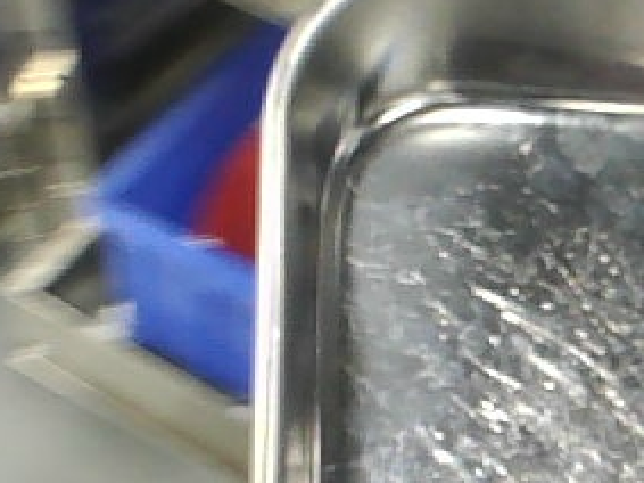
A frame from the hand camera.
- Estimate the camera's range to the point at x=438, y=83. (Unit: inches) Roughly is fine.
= 8
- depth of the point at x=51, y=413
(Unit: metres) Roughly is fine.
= 1.30
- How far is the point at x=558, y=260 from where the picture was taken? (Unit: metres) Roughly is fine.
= 0.18
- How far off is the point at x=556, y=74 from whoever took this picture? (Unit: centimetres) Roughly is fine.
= 20
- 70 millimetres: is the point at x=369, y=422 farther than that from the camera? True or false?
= true
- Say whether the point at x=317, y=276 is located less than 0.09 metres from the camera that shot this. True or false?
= false
